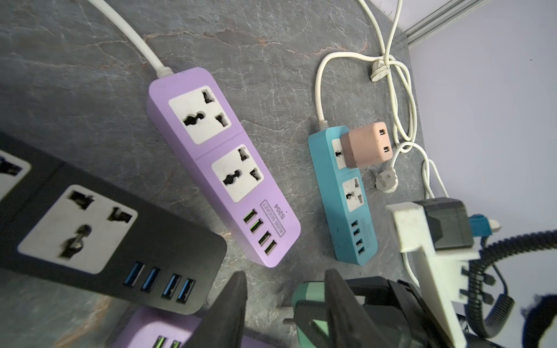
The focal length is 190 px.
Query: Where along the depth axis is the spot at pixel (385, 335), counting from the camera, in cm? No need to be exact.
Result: 13 cm
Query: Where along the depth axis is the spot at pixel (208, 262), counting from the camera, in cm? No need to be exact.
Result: 14 cm
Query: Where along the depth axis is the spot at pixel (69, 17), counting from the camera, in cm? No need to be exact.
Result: 13 cm
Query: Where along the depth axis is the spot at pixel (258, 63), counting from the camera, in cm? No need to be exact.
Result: 22 cm
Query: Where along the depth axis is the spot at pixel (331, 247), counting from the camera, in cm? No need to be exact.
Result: 25 cm
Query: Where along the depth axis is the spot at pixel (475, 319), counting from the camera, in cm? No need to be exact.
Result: 13 cm
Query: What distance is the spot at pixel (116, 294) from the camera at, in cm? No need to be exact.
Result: 11 cm
